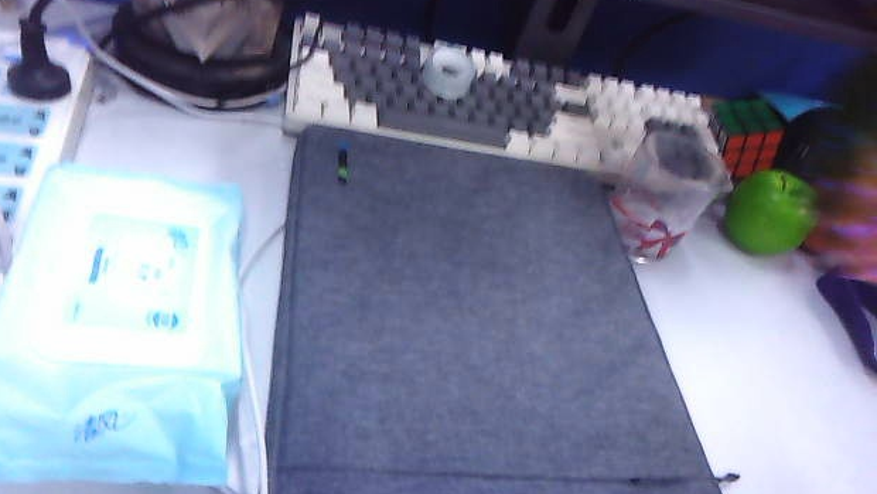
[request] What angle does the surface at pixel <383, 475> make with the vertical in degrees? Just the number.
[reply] 89
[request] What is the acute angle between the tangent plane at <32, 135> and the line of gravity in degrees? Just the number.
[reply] 88
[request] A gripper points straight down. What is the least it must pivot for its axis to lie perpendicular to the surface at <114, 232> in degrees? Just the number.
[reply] 3
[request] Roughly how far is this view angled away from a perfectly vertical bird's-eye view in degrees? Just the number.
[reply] 49
